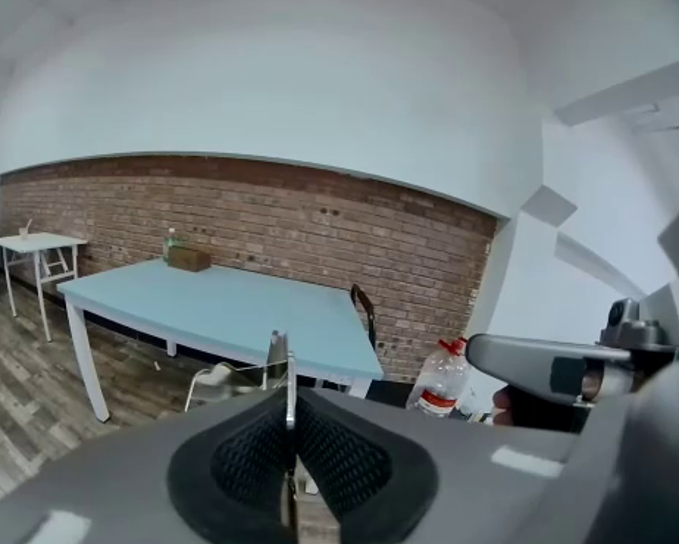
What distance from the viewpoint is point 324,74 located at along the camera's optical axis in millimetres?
986

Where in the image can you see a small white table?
[37,249]

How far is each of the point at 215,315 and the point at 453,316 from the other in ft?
4.743

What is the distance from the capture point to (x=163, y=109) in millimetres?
899

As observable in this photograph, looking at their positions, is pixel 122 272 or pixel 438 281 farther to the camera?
pixel 438 281

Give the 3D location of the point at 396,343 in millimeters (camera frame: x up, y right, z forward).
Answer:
(-470, 386, 1453)

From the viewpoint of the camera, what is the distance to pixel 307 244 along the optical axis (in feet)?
4.203

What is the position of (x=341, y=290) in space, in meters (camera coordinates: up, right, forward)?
(-0.109, 0.015, 1.327)

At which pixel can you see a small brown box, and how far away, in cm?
[187,259], 97.3 cm

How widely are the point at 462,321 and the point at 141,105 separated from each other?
101.22 inches

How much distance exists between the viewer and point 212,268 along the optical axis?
1.148m

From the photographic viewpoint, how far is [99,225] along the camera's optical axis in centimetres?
107.8

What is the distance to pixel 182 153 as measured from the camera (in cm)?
101.3

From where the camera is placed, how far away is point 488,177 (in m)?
1.189

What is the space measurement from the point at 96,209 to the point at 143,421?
160.1 centimetres

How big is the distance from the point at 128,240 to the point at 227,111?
1.135 meters

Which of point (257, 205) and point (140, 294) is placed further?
point (257, 205)

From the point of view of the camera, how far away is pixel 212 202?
3.848 feet
